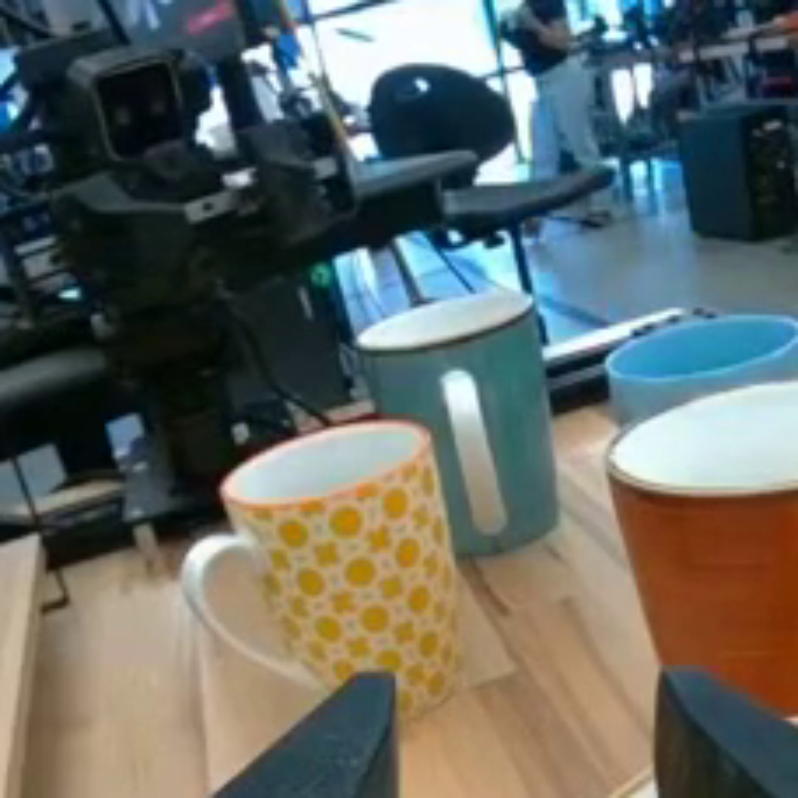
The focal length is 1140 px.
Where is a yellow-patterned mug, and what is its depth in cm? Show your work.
Pixel: (337, 509)
Edge pixels: (183, 568), (453, 568)
Size in the image = 453 - 183 = 270 px
Real size ≈ 10.4 cm
Distance = focal length · real size / size in the image = 1140 · 10.4 / 270 = 43.9 cm
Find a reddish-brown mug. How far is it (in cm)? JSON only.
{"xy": [778, 474], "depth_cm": 30.8}
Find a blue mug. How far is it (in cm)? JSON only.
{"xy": [747, 355], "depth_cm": 50.8}
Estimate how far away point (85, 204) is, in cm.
52.7
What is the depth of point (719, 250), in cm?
431.2
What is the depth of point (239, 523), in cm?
43.7
